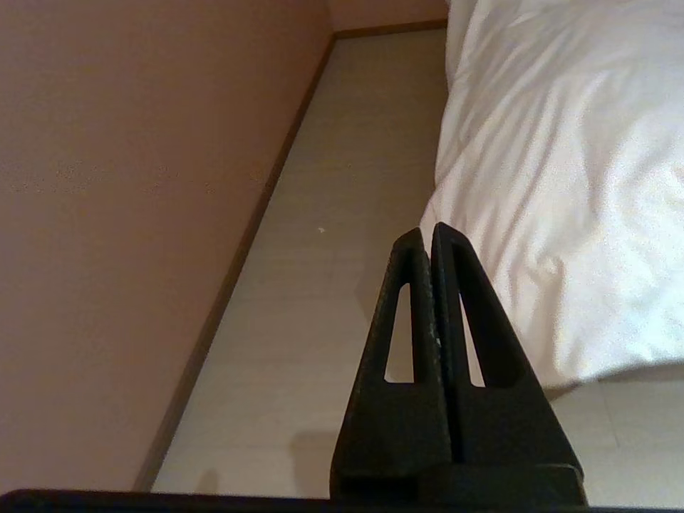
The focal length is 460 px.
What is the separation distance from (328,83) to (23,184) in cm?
154.7

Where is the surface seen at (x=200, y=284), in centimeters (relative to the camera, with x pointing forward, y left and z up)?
(112.7, 32.8, -6.7)

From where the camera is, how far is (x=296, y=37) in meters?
1.835

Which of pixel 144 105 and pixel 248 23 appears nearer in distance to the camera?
pixel 144 105

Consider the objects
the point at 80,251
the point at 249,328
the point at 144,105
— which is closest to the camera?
the point at 80,251

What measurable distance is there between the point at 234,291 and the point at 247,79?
642 mm

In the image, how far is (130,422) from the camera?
88.1 centimetres

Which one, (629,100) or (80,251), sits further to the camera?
(80,251)

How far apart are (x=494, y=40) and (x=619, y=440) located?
73.4cm

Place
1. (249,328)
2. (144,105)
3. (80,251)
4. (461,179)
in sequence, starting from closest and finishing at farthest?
(461,179), (80,251), (144,105), (249,328)

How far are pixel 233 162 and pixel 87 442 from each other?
0.770 metres

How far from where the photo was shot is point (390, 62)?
82.50 inches

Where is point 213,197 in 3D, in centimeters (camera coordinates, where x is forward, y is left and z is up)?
(119.6, 31.6, 14.6)

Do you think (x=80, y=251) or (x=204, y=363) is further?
(x=204, y=363)

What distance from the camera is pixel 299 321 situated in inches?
44.24

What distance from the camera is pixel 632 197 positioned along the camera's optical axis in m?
0.468

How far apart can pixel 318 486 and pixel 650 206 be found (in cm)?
70.6

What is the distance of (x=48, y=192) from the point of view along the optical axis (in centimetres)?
74.0

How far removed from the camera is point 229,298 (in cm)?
122.5

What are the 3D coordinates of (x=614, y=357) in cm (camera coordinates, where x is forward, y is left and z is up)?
(48.1, -30.2, -11.2)

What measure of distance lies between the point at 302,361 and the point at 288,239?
0.421 meters

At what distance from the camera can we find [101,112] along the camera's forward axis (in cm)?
85.3

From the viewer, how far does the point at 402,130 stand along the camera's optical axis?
1.654m
